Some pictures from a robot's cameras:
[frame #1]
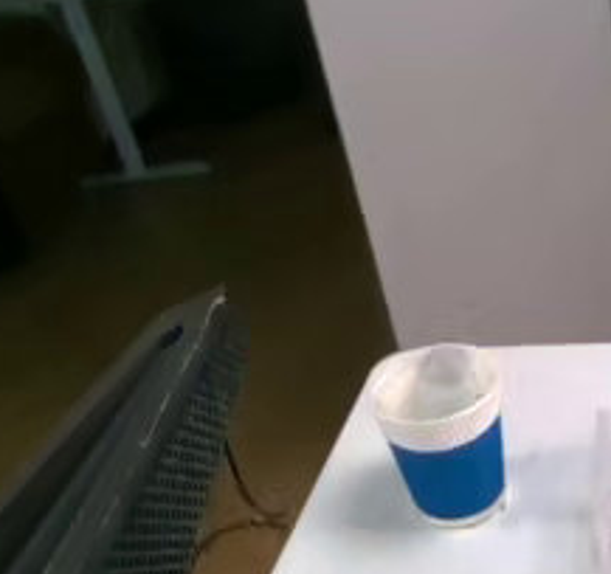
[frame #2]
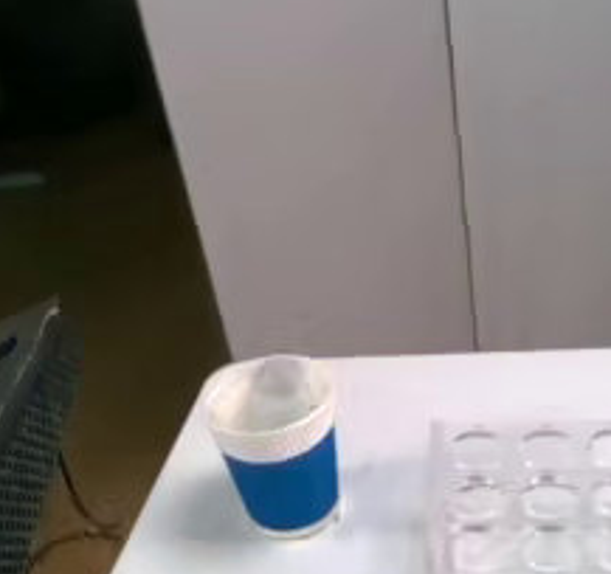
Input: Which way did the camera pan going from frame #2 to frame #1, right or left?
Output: left
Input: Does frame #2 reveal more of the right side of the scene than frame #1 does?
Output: yes
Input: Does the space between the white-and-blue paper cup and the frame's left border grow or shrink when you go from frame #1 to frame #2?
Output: shrink
